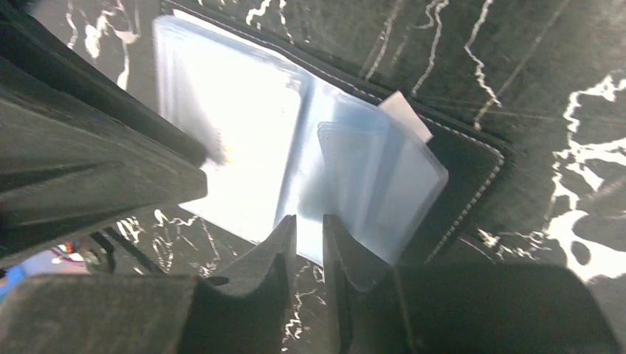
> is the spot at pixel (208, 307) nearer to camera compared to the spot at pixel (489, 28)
yes
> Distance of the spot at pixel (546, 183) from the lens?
Looks like 0.103 metres.
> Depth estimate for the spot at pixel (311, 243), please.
0.169 metres from the camera.
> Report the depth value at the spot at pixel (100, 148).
About 0.102 metres.
